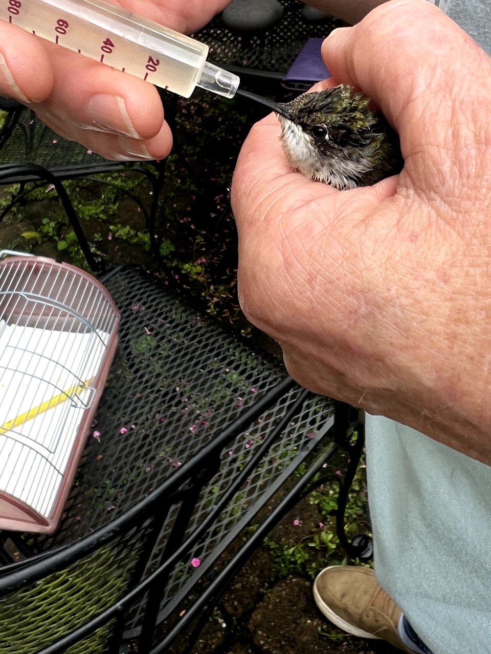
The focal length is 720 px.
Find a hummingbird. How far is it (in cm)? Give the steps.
Location: (336, 137)
Endpoints: (238, 92), (401, 167)
Span in the image = sqrt((401 - 238)^2 + (167 - 92)^2) = 179 px
Physical span: about 4.6 cm
Distance from the camera = focal length * physical span / span in the image = 720 * 4.6 / 179 = 18.5 cm
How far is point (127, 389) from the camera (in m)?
0.22
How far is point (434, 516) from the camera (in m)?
0.17
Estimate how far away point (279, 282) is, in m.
0.16
